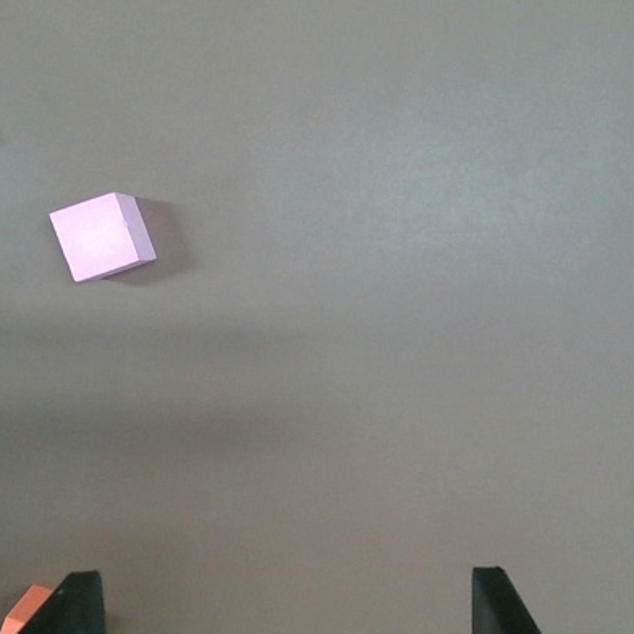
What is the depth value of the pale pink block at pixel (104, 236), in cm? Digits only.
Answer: 53
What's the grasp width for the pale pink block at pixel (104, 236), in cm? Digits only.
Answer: 7
